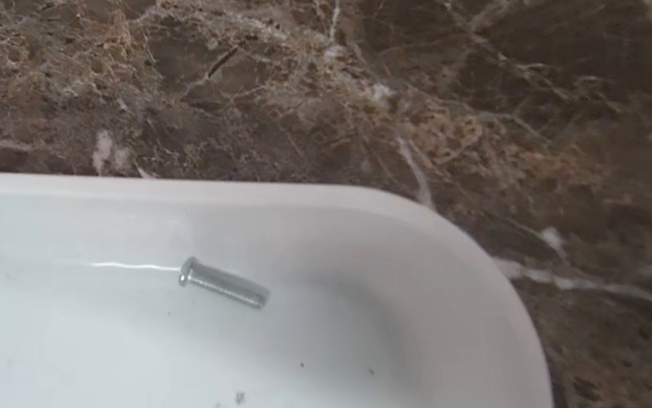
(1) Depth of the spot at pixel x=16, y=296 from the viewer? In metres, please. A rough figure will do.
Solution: That's 0.18 metres.
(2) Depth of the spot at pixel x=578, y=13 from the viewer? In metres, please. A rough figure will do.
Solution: That's 0.24 metres.
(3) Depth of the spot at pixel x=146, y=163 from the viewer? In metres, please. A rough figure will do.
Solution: That's 0.20 metres.
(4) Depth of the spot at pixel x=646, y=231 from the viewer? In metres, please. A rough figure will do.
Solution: That's 0.22 metres.
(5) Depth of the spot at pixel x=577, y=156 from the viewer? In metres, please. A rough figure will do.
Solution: That's 0.22 metres.
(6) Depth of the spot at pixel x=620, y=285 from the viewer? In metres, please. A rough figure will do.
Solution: That's 0.21 metres.
